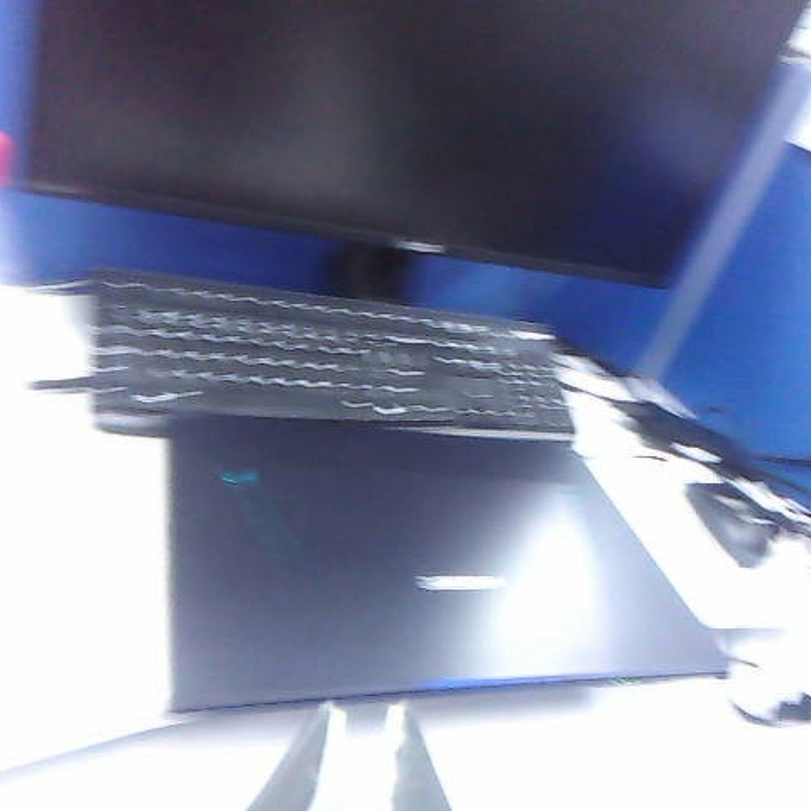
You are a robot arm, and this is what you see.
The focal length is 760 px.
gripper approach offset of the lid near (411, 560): 0.31 meters.
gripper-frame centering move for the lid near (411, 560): Left by 0.01 meters, then down by 0.24 meters.
